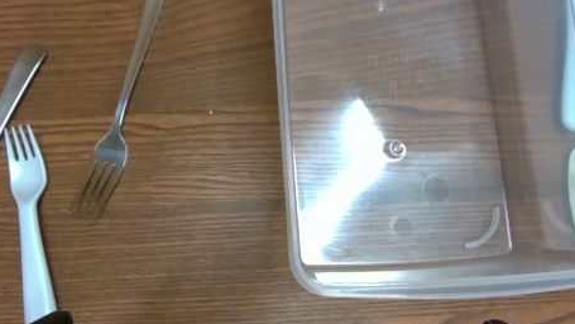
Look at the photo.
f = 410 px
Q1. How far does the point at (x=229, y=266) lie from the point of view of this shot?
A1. 284 millimeters

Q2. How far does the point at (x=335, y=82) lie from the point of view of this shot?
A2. 323 millimeters

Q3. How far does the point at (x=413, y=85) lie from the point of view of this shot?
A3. 327 millimeters

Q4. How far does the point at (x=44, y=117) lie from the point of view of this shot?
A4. 302 millimeters

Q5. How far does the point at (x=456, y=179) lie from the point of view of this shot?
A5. 311 millimeters

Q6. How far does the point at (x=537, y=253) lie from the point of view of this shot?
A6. 301 millimeters

